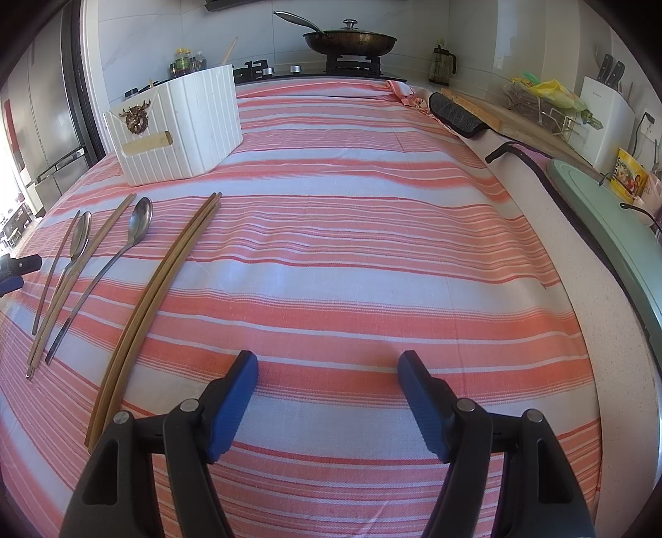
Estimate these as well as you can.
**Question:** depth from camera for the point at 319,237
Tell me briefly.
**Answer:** Approximately 17.2 cm.

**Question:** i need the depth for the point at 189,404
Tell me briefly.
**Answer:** The depth is 6.9 cm.

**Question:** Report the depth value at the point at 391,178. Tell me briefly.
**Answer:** It's about 22.1 cm away.

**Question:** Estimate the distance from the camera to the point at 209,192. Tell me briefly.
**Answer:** Roughly 21.9 cm.

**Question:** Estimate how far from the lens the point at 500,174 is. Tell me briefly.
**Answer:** Its depth is about 21.1 cm.

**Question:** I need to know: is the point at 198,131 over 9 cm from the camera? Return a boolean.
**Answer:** true

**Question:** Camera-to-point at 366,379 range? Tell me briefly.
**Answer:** Roughly 11.2 cm from the viewpoint.

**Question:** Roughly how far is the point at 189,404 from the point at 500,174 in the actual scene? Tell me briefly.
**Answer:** Estimated: 32.0 cm.

